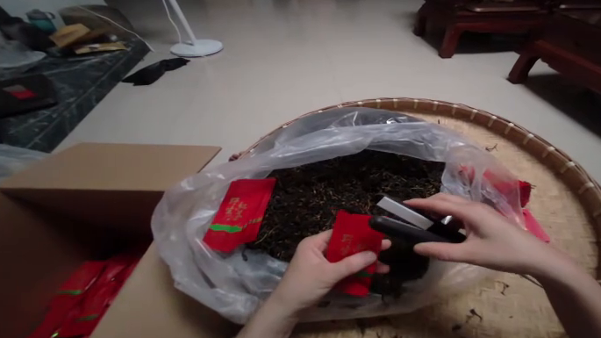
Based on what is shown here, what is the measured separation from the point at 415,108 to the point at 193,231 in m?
0.587

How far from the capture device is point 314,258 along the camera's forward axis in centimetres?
32.0

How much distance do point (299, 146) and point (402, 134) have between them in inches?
6.91

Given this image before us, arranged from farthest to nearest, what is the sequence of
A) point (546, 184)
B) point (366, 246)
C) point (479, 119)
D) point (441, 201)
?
point (479, 119)
point (546, 184)
point (366, 246)
point (441, 201)

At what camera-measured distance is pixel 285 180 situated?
47.5 cm

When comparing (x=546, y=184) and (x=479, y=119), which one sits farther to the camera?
(x=479, y=119)

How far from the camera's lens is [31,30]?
171.2 centimetres

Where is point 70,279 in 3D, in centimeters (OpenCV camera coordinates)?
(-54.1, 33.9, 89.1)

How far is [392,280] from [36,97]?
5.619ft

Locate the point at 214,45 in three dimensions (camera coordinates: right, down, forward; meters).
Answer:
(-0.609, -1.168, 1.957)

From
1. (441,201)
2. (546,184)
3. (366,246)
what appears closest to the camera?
(441,201)

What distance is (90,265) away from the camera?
3.026 ft

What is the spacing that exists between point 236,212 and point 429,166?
0.317 m

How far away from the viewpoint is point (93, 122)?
5.269ft

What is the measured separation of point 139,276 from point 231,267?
0.162 m

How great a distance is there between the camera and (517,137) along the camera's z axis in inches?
21.01

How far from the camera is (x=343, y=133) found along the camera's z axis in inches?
16.43

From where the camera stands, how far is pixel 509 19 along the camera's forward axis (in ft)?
4.554

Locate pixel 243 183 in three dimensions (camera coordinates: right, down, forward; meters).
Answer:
(-0.085, 0.026, 0.478)

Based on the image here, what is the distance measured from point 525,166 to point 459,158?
245mm

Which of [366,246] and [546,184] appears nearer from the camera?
[366,246]

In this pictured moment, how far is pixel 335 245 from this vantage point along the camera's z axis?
1.028 feet

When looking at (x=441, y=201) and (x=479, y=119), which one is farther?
(x=479, y=119)
